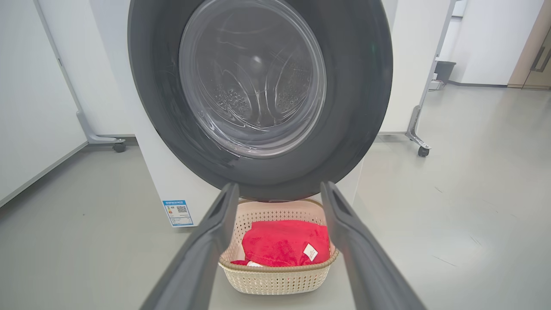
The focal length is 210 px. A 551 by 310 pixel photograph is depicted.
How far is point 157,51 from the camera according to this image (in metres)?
0.41

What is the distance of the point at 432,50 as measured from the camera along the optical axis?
1005 mm

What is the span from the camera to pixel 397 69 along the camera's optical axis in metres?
1.04

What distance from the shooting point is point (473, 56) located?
2.55m

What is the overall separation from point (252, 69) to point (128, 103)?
12.14 inches

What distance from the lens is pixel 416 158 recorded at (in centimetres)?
116.5

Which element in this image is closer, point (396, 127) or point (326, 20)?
point (326, 20)

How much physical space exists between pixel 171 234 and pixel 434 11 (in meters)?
1.42

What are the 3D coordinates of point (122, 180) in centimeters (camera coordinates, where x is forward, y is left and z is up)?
(83.9, 63.4, -6.3)

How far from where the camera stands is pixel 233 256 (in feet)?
1.68

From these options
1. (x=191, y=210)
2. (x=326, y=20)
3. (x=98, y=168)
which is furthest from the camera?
(x=98, y=168)

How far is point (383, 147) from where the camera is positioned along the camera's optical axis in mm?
1249

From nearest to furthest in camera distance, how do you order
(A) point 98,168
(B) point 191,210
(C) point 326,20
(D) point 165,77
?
(C) point 326,20 < (D) point 165,77 < (B) point 191,210 < (A) point 98,168

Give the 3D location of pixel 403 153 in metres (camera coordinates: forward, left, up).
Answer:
(1.202, -0.724, 0.065)

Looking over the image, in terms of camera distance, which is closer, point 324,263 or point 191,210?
point 324,263

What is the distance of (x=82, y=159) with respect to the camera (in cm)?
95.4

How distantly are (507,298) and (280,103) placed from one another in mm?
826

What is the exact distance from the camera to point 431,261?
2.097ft

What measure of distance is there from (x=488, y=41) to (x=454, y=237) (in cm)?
319.7

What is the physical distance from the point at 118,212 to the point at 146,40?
56.9 cm

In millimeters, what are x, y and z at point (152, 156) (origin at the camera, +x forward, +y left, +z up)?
(557, 337, 24)

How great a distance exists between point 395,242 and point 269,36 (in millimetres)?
719
